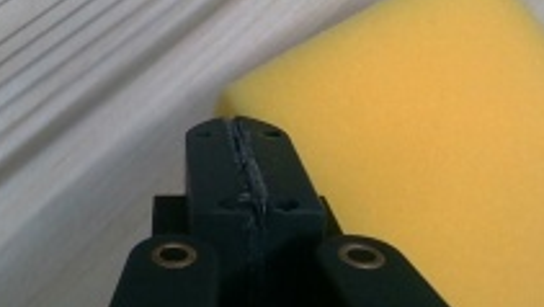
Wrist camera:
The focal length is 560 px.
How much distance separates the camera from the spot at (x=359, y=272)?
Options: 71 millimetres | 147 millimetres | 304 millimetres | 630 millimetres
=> 71 millimetres
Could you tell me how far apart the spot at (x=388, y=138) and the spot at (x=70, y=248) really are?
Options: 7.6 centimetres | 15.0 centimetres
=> 7.6 centimetres
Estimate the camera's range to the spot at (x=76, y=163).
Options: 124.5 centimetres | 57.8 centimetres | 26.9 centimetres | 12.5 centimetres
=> 12.5 centimetres
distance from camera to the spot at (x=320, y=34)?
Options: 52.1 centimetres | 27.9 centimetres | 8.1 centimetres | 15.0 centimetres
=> 15.0 centimetres
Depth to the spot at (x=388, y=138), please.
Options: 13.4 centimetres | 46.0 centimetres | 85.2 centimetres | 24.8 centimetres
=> 13.4 centimetres
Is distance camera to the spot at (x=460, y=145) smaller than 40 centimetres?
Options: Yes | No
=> Yes
